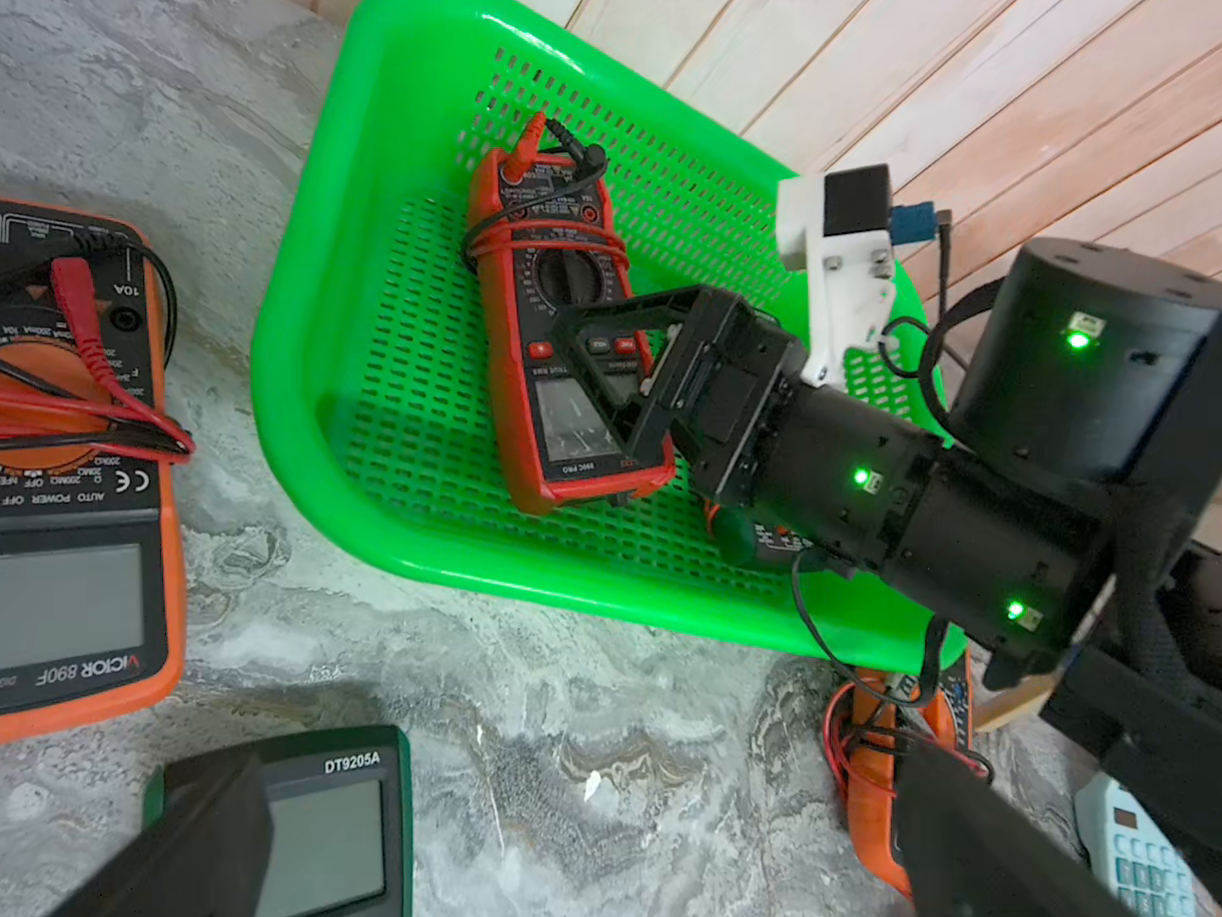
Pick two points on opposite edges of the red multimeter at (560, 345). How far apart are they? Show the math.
Physical span ~ 17.0 cm
Edges: (514, 150), (597, 499)
Apparent span = sqrt((597 - 514)**2 + (499 - 150)**2) = 359 px
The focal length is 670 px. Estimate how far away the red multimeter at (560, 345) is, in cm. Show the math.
Distance = focal length * physical span / apparent span = 670 * 17.0 / 359 = 31.7 cm
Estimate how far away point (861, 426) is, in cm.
23.6
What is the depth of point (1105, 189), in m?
0.52
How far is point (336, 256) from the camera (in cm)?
26.0
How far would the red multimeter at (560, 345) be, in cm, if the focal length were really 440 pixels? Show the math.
Distance = focal length * physical span / apparent span = 440 * 17.0 / 359 = 20.8 cm
